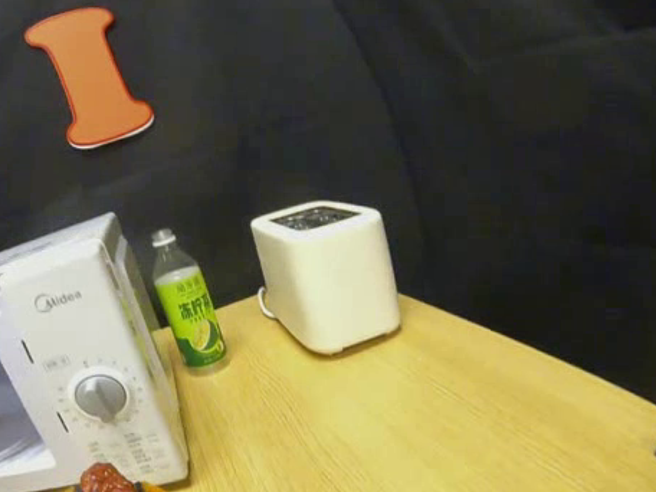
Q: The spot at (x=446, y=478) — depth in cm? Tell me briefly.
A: Roughly 30.9 centimetres from the viewpoint.
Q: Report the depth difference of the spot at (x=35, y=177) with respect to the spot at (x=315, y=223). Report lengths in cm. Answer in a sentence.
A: The spot at (x=35, y=177) sits 8.2 centimetres further back.
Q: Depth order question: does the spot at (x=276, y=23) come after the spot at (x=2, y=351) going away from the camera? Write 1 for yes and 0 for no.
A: 1
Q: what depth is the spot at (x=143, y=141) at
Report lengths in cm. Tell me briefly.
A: 69.5 centimetres.
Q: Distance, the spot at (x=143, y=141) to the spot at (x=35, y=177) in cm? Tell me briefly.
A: About 19.4 centimetres, straight-line.
